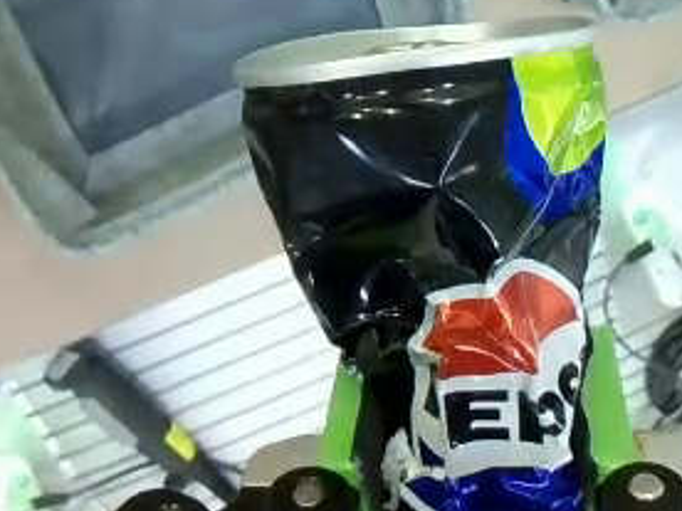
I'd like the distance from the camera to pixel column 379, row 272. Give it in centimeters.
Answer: About 12.6 cm
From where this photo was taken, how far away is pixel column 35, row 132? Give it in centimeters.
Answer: About 53.0 cm
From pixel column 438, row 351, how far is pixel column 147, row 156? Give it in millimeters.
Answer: About 476 mm
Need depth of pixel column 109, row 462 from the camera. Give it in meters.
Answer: About 0.857 m
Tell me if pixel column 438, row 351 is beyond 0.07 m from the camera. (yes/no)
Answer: Yes
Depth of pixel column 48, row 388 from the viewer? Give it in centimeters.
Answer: About 81.0 cm
